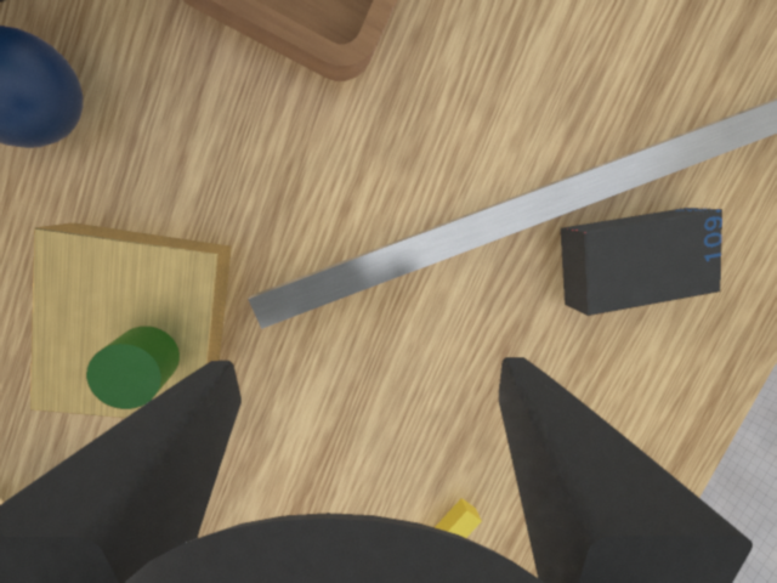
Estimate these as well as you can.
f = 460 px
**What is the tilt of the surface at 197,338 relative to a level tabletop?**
around 0°

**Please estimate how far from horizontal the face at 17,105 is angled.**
around 36°

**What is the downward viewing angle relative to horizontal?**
around 76°

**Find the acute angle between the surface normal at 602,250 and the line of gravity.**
around 0°

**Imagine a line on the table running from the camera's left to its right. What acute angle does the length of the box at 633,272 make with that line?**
around 8°

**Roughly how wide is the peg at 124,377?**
around 2.4 cm

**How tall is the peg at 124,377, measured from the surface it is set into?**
around 2.2 cm

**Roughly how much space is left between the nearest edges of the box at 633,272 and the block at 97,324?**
around 15.3 cm

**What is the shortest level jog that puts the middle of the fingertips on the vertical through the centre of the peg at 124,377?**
around 8.3 cm

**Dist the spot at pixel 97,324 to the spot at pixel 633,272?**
around 22.4 cm

